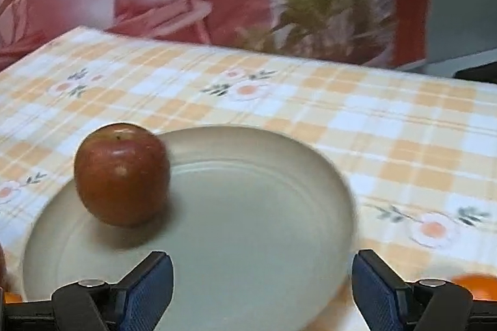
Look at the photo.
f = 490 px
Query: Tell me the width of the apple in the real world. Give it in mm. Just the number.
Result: 59
